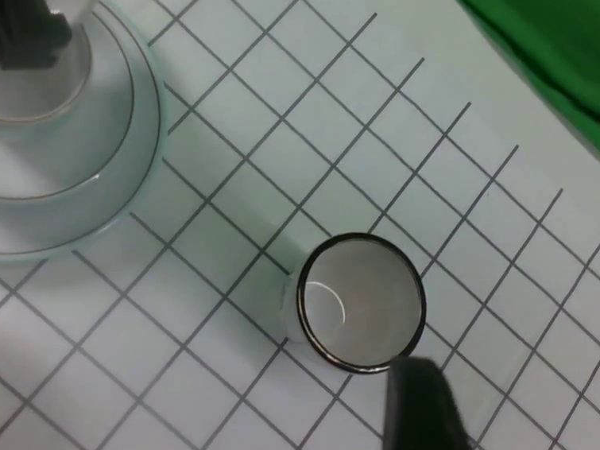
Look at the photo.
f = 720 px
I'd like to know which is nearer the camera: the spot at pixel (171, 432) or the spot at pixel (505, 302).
The spot at pixel (171, 432)

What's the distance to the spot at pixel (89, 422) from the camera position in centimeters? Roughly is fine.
About 41 cm

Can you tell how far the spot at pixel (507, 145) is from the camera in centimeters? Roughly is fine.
About 54 cm

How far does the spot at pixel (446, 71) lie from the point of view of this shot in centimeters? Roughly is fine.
About 54 cm

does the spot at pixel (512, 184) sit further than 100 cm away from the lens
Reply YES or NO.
NO

